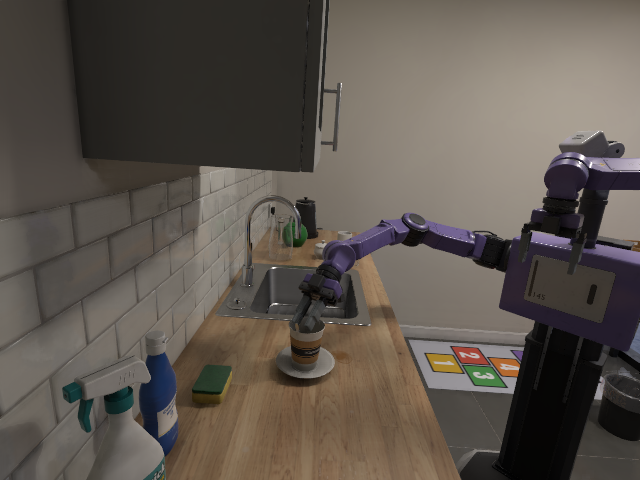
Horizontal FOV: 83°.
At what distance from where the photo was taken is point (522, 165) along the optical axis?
2.59 m

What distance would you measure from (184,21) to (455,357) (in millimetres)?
2760

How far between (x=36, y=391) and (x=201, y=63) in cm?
47.0

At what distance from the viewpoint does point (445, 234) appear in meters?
1.17

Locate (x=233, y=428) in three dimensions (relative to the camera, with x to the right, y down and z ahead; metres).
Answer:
(-0.170, 0.371, 0.712)

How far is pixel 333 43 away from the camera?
2.42 meters

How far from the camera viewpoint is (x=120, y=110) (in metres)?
0.50

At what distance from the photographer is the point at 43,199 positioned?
451 millimetres

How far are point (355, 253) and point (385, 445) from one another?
18.41 inches

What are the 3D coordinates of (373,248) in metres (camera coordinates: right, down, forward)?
(0.154, 0.025, 1.043)

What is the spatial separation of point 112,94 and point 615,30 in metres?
3.13

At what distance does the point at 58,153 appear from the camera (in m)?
0.47

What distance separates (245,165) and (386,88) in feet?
7.38

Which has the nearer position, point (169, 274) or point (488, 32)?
point (169, 274)

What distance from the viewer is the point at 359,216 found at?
2710 millimetres

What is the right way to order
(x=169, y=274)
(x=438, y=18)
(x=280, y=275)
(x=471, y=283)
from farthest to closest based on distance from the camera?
(x=471, y=283), (x=438, y=18), (x=280, y=275), (x=169, y=274)

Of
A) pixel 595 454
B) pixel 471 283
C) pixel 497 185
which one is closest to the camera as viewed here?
pixel 595 454

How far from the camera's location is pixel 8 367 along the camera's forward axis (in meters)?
0.41

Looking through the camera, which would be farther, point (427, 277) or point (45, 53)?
point (427, 277)

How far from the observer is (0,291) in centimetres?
39.3

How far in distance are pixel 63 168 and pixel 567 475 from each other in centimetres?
173.5

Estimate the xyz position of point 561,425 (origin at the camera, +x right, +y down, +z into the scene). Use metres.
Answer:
(0.843, 0.648, 1.262)

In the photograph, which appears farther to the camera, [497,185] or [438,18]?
[497,185]
